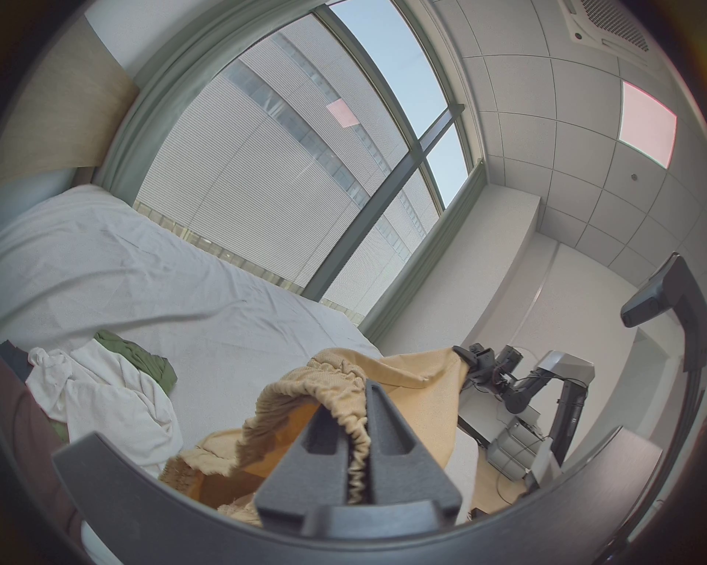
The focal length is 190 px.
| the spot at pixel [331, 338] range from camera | 1.02 m. |
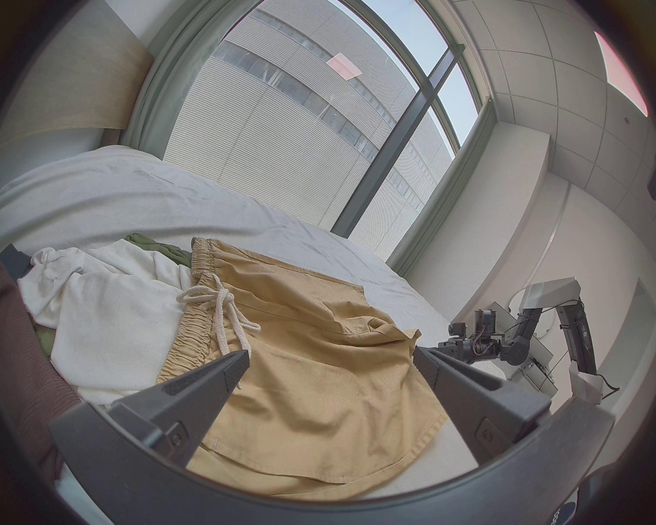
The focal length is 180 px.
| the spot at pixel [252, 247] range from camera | 0.42 m. |
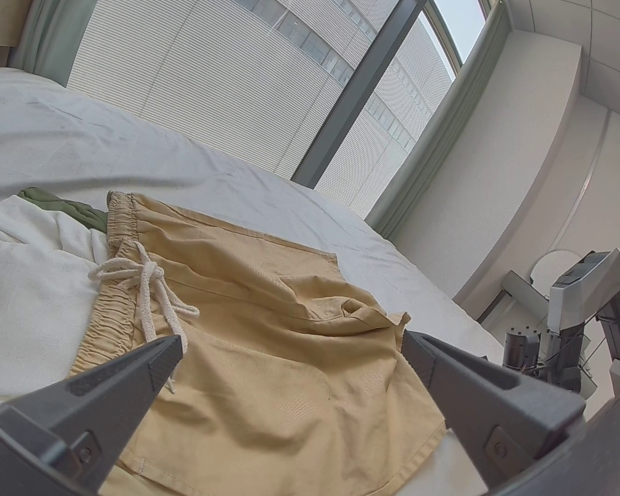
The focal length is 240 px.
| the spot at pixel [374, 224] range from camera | 1.86 m. |
